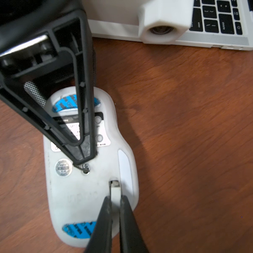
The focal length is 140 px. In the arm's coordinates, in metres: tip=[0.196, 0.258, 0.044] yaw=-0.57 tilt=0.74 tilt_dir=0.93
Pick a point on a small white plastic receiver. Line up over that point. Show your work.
Small white plastic receiver: pixel (114, 190)
Where the gripper would land: (119, 205)
Offset right in the picture: about -0.004 m
Offset up in the picture: about 0.009 m
Picture right, in the arm's axes = (cos(yaw), sin(yaw)) = (cos(-0.57), sin(-0.57)) = (0.842, -0.540)
Picture up, in the arm's axes = (-sin(yaw), cos(yaw)) = (0.540, 0.842)
Move = offset right * picture right + offset up * picture up = -0.004 * (0.842, -0.540) + 0.009 * (0.540, 0.842) = (0.001, 0.010) m
Goal = tip + move = (0.196, 0.258) + (0.001, 0.010) = (0.197, 0.268) m
Length of the move = sqrt(0.001^2 + 0.010^2) = 0.010 m
Lined up to begin with (within 0.02 m)? 0.010 < 0.02, so yes
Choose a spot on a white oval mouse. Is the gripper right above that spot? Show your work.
White oval mouse: pixel (79, 196)
Where the gripper would land: (119, 205)
Offset right in the picture: about -0.027 m
Offset up in the picture: about 0.005 m
Picture right, in the arm's axes = (cos(yaw), sin(yaw)) = (cos(-0.57), sin(-0.57)) = (0.842, -0.540)
Picture up, in the arm's axes = (-sin(yaw), cos(yaw)) = (0.540, 0.842)
Move = offset right * picture right + offset up * picture up = -0.027 * (0.842, -0.540) + 0.005 * (0.540, 0.842) = (-0.020, 0.019) m
Goal = tip + move = (0.196, 0.258) + (-0.020, 0.019) = (0.176, 0.277) m
Length of the move = sqrt((-0.020)^2 + 0.019^2) = 0.028 m
Lined up (within 0.02 m)? 0.028 >= 0.02, so no
